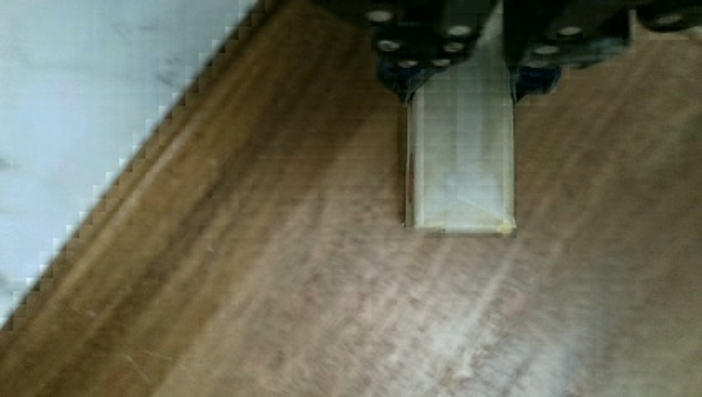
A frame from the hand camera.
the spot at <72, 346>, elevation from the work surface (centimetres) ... 0.0
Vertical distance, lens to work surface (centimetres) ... 19.9
